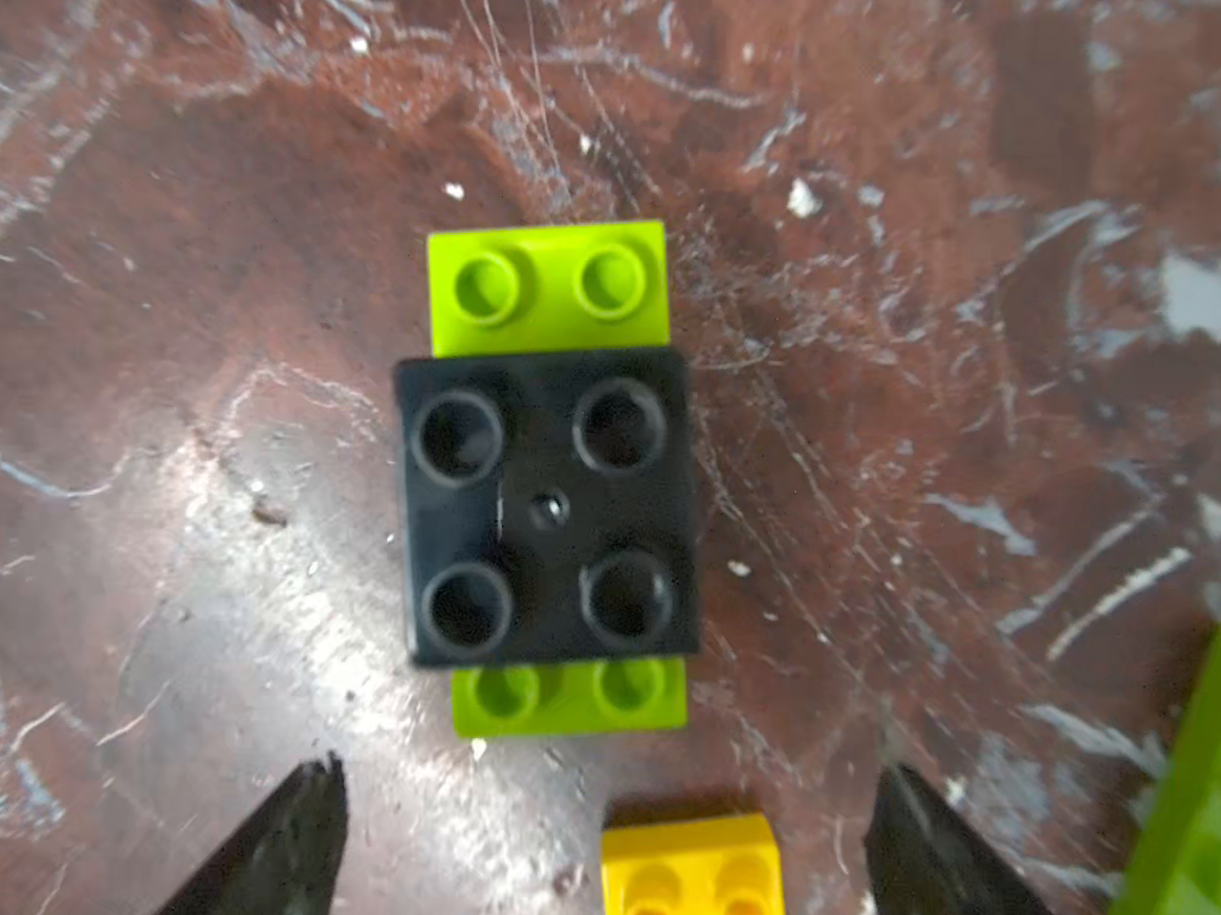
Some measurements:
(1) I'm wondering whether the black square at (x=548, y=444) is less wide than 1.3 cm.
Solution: no
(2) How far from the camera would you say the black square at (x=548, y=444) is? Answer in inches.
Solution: The estimated depth of the black square at (x=548, y=444) from the camera is 2.9 in.
